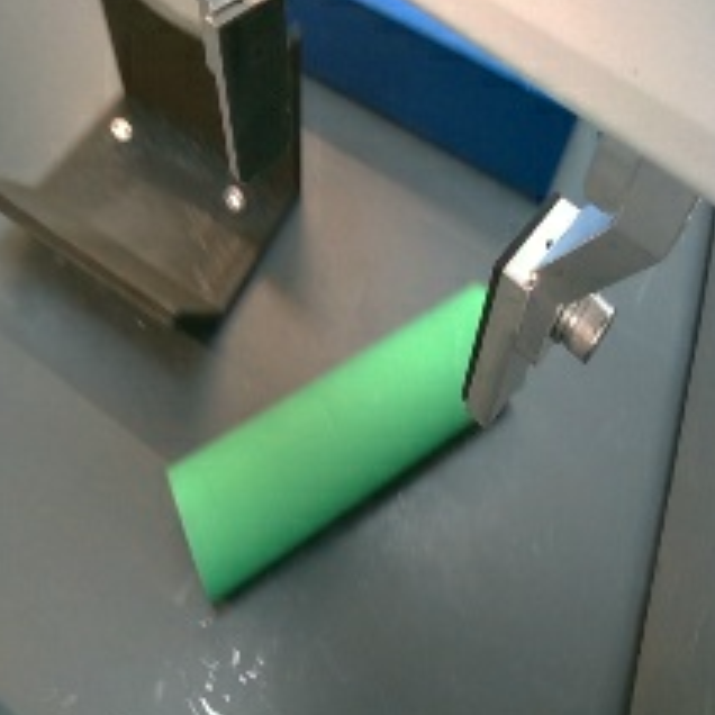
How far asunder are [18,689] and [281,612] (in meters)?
0.097

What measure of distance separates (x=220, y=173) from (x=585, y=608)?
0.236 meters

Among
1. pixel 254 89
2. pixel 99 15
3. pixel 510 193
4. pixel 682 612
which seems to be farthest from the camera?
pixel 99 15

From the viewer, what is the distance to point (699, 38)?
0.186ft

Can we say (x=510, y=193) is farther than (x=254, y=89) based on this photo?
Yes

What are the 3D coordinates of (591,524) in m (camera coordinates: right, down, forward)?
(0.101, 0.054, 0.230)

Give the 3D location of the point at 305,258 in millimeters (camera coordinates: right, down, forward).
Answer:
(-28, -39, 275)

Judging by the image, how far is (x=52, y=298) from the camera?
0.828 feet

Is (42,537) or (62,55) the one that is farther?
(62,55)

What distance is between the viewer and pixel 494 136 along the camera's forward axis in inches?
11.55

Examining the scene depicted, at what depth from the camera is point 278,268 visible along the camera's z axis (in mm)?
271

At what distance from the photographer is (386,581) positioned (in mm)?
213

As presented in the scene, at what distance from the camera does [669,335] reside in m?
0.274

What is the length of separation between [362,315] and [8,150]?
215mm

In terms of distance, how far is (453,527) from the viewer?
224 millimetres

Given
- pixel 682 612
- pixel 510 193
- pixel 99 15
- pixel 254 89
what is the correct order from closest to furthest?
pixel 254 89, pixel 682 612, pixel 510 193, pixel 99 15

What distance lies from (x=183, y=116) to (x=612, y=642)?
11.20 inches

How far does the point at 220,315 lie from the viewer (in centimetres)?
25.5

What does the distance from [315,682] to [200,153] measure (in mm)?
212

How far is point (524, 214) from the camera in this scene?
11.76 inches

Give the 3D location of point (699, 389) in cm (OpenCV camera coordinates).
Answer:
(16.0, 1.1, 25.0)

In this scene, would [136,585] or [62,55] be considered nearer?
[136,585]

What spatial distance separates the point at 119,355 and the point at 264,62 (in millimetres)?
147
